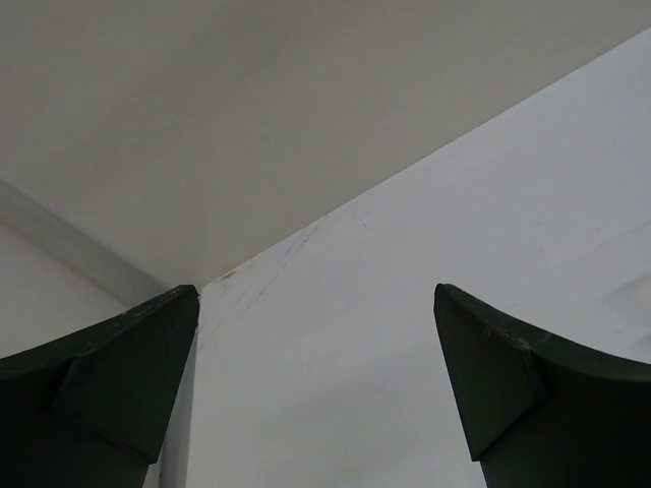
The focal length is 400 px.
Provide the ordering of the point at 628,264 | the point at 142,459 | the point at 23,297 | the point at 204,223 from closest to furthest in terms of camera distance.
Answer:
the point at 142,459
the point at 628,264
the point at 23,297
the point at 204,223

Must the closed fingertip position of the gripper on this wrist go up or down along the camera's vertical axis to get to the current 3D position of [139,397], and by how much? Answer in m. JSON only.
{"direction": "down", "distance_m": 0.023}

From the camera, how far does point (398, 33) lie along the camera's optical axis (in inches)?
17.46

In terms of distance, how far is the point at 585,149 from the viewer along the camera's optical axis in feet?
1.416

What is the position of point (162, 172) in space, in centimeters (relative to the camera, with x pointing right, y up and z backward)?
(-21.1, 9.9, -50.4)

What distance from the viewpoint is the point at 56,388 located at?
74mm

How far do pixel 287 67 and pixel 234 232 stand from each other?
0.810 ft

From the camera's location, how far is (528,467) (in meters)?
0.082

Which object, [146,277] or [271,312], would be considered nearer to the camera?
[271,312]

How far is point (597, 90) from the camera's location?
1.553ft

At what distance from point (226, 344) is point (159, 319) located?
0.445 m

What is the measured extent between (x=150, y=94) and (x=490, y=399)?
1.527 feet

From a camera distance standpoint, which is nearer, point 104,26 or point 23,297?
point 104,26

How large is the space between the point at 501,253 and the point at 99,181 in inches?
19.00

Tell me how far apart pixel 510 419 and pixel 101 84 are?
1.605 feet

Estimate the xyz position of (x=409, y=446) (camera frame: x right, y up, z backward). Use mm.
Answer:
(70, -170, -340)

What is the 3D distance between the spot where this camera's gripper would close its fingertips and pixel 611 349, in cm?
28.3

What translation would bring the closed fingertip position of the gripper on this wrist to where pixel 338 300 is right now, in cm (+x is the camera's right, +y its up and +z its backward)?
(1.8, -4.5, -33.5)

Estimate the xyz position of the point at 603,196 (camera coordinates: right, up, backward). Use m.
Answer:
(0.271, 0.052, -0.388)

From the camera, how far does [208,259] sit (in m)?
0.615

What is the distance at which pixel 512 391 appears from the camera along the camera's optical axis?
8.7cm

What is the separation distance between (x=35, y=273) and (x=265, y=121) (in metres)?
0.348

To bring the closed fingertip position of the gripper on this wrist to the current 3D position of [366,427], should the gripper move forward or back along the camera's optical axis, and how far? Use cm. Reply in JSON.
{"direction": "forward", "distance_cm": 22.1}

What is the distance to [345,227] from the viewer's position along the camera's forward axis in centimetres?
55.8

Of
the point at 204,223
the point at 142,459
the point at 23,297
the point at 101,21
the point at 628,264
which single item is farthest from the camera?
the point at 204,223

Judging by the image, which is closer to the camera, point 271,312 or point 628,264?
point 628,264

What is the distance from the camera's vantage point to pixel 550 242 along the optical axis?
38.8 cm
